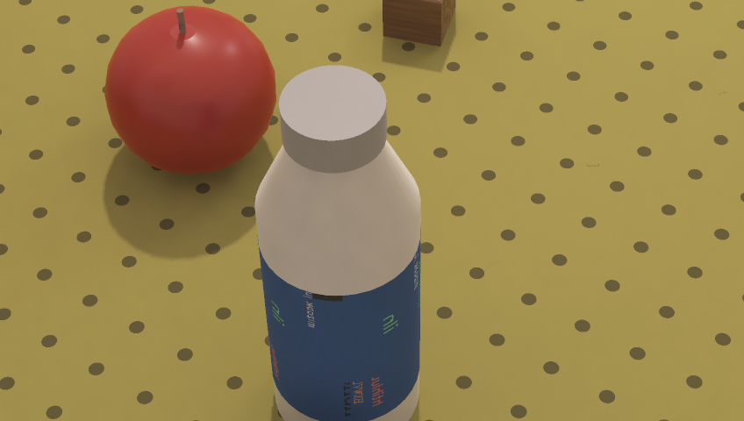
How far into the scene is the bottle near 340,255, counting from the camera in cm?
46.5 cm.
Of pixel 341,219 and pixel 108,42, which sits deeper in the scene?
Pixel 108,42.
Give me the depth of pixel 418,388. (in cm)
54.4 cm.
